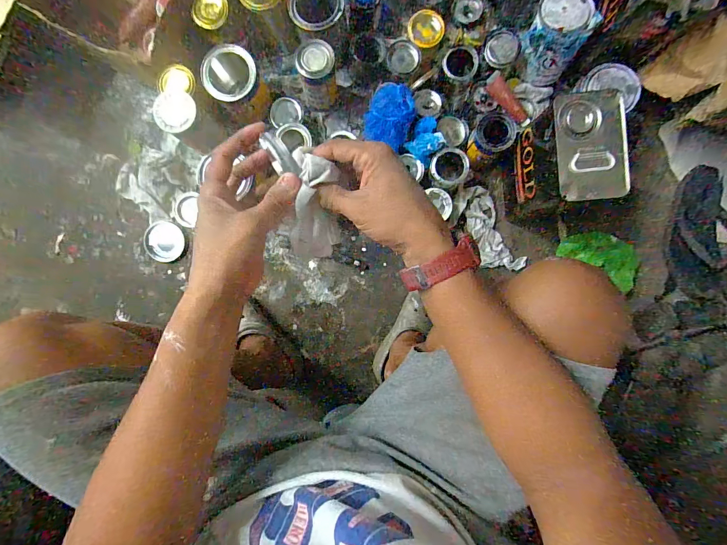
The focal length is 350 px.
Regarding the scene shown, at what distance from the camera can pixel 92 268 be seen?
0.807 meters

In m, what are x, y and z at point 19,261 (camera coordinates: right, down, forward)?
(-0.807, -0.026, 0.813)

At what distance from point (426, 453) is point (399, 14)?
2.628 ft

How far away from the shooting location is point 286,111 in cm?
71.6

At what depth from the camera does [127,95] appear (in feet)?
2.593

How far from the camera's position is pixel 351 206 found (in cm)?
31.5

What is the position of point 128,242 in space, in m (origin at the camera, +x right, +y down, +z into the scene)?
(-0.543, -0.069, 0.802)

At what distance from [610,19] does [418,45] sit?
336mm

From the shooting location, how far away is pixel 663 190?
31.08 inches

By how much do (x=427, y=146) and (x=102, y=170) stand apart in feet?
2.408

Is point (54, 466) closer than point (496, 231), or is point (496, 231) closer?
point (54, 466)

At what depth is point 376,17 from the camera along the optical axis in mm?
712

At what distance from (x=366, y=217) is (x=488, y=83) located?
0.553 meters

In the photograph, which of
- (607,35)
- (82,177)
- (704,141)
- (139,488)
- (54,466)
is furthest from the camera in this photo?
(82,177)

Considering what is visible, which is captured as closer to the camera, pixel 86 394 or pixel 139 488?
pixel 139 488

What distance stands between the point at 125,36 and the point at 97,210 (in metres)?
0.390

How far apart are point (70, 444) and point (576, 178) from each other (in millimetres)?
721

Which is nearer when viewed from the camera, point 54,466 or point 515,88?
point 54,466

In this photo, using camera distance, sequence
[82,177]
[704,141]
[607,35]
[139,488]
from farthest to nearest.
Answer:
[82,177] → [704,141] → [607,35] → [139,488]

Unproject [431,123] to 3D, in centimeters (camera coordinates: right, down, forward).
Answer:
(13.6, -29.9, 69.6)

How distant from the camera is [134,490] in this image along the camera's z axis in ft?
0.877

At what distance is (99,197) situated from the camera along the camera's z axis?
0.804 m

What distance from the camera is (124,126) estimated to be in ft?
2.607
